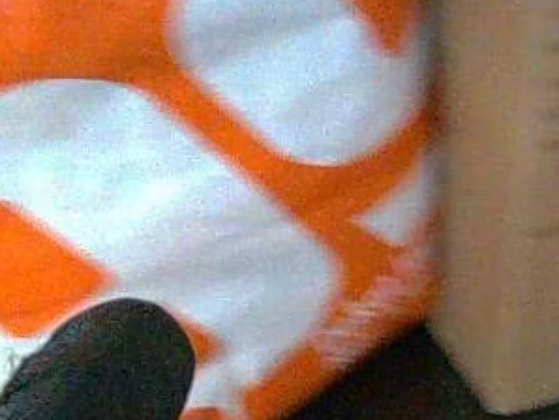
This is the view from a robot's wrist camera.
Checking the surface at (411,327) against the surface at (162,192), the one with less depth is the surface at (162,192).
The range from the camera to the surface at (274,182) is 0.34 m.
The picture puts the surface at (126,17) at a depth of 0.28 m.
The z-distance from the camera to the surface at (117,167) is 0.30 m.
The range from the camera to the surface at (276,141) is 0.33 m.
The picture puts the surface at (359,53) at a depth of 0.34 m.
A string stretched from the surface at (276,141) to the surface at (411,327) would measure 0.19 m.
